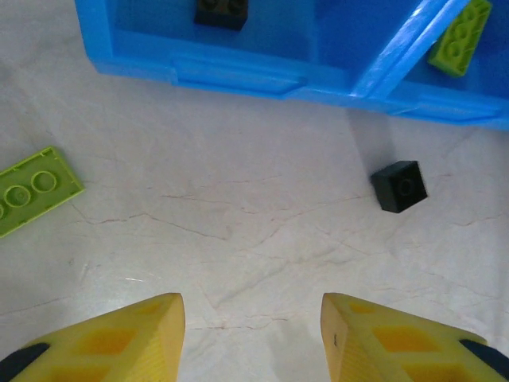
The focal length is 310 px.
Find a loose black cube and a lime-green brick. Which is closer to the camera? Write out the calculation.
Loose black cube: at (399, 186), depth: about 23.9 cm
Lime-green brick: at (32, 191), depth: about 18.2 cm
Comparison: 18.2 < 23.9
Closer: lime-green brick
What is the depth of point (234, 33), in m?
0.213
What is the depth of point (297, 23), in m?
0.224
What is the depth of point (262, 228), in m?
0.235
